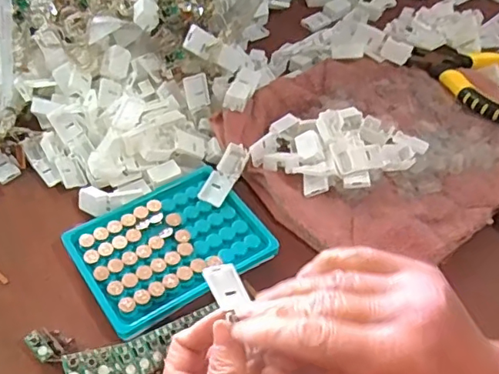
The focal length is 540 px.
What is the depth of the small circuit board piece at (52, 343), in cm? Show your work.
Opposite edges: (24, 341), (75, 342)
True size ≈ 3.4 cm
Size in pixels = √((75 − 24)² + (342 − 341)²) = 51 px
Distance from the camera = focal length × true size / size in pixels = 540 × 3.4 / 51 = 36.0 cm
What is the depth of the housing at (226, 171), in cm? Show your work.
Opposite edges: (242, 144), (206, 202)
True size ≈ 5.4 cm
Size in pixels = √((242 − 206)² + (202 − 144)²) = 68 px
Distance from the camera = focal length × true size / size in pixels = 540 × 5.4 / 68 = 42.9 cm
